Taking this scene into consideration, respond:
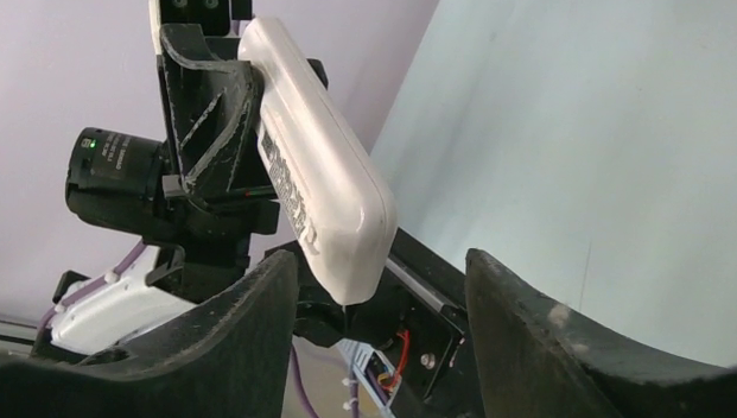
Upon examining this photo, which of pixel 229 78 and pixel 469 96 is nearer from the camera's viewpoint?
pixel 229 78

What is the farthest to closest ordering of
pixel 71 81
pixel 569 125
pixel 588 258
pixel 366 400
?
pixel 71 81 > pixel 366 400 > pixel 569 125 > pixel 588 258

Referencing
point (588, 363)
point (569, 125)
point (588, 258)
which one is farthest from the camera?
point (569, 125)

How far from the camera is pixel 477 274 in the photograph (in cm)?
13.0

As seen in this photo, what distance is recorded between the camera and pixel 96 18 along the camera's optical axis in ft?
2.05

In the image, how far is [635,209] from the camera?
0.34 m

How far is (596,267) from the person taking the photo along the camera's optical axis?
35.4 centimetres

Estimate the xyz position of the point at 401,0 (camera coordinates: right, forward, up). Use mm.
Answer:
(51, 768, 316)

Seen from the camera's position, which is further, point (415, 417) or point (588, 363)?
point (415, 417)

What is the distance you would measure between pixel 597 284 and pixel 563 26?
0.25 metres

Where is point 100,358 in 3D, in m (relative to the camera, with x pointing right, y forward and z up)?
(-0.040, 0.077, -0.022)

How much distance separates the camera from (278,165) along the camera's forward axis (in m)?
0.19

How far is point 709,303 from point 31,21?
2.366 feet

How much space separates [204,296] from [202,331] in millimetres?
319

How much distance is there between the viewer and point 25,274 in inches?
26.27

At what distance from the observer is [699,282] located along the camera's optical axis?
0.951ft

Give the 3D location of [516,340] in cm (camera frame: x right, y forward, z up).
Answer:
(2.8, 9.4, -2.4)

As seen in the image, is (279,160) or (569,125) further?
(569,125)

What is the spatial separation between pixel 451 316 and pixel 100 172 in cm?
30.7

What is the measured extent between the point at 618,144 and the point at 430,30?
0.40 meters

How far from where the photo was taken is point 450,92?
1.977 feet

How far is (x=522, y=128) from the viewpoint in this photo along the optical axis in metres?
0.47

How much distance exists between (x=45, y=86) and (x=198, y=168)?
1.703 ft
